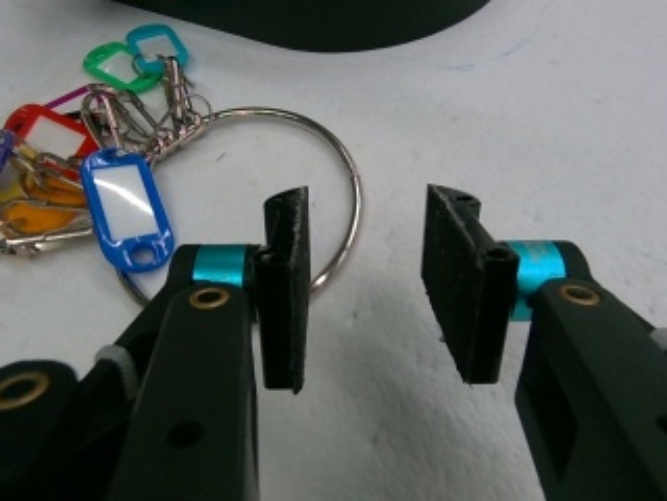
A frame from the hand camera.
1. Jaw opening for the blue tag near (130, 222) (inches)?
0.8 inches
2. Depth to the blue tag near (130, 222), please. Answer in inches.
5.6 inches
